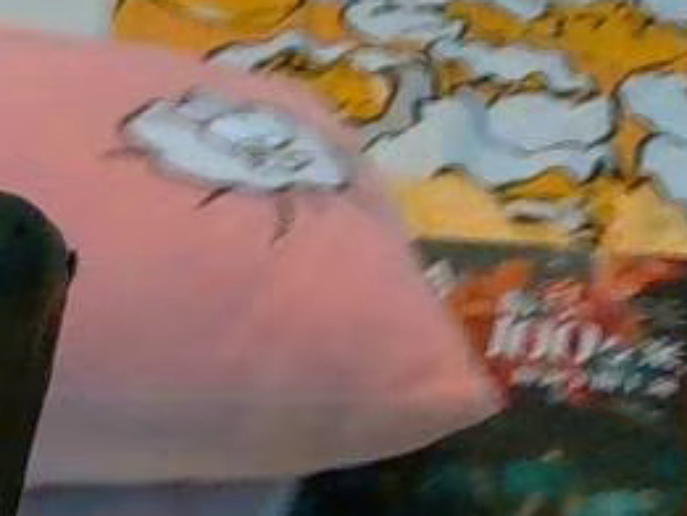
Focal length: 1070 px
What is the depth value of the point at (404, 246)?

38.3cm.

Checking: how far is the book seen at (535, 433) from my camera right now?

42.5cm.

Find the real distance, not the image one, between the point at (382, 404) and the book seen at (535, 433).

10.4cm.

